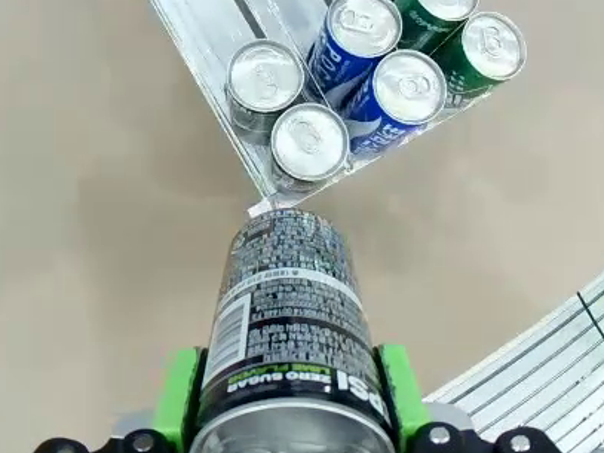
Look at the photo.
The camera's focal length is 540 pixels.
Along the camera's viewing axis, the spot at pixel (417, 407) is 119 millimeters out.
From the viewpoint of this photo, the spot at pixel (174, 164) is 460 millimeters away.
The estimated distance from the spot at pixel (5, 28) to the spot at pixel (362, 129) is 360 millimeters.
